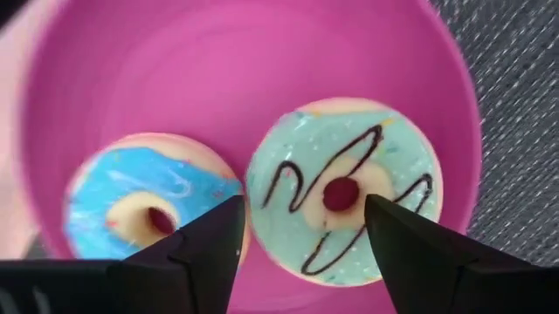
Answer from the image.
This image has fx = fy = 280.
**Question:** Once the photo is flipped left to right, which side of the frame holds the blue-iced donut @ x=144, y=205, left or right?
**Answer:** right

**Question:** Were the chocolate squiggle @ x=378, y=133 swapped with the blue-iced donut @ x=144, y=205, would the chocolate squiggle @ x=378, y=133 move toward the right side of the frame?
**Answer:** no

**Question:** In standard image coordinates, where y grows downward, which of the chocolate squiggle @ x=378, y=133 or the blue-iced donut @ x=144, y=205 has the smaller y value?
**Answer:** the chocolate squiggle

